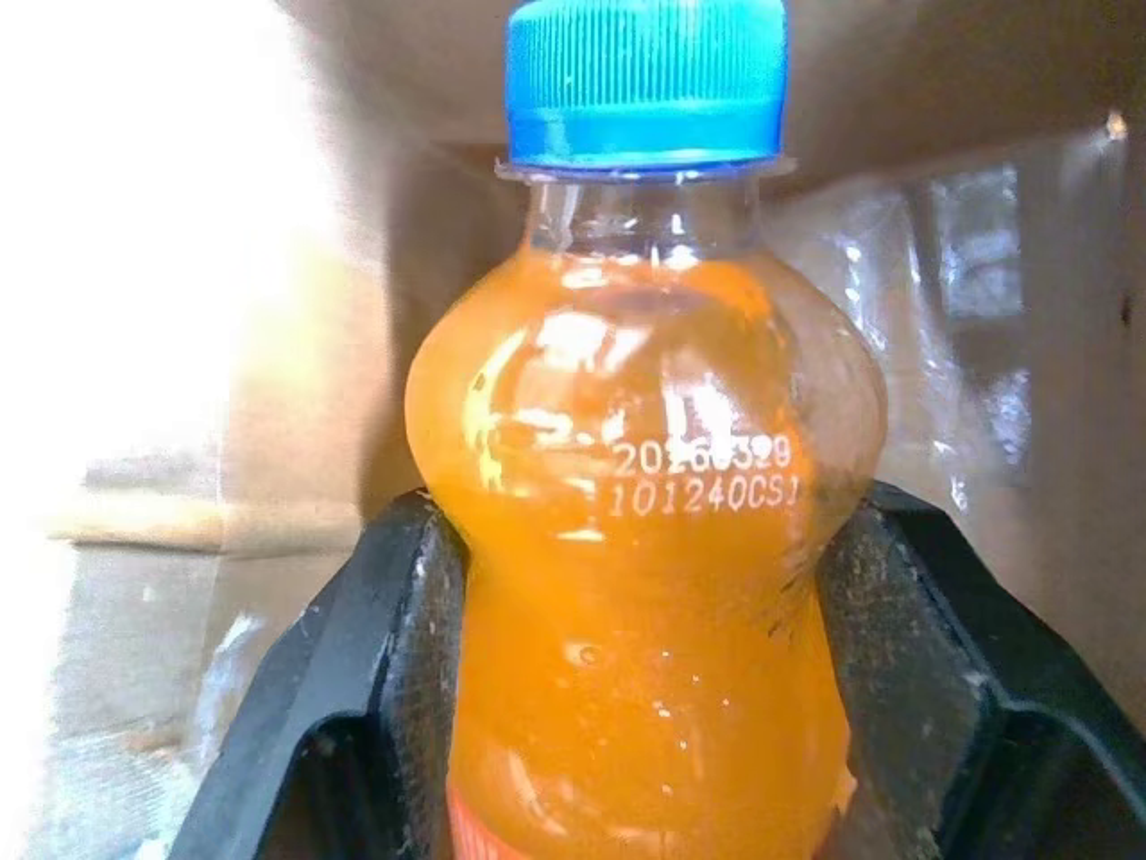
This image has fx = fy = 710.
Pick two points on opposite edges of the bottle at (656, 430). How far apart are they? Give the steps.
True size ≈ 5.7 cm
Edges: (409, 430), (883, 430)
Apparent size = 883 - 409 = 474 px
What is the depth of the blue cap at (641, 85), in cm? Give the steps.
True size ≈ 2.9 cm
Edges: (507, 85), (785, 85)
Apparent size = 785 - 507 = 278 px
Distance = focal length * true size / apparent size = 710 * 2.9 / 278 = 7.4 cm
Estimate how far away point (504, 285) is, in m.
0.09
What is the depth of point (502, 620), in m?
0.09
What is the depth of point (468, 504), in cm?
8.0
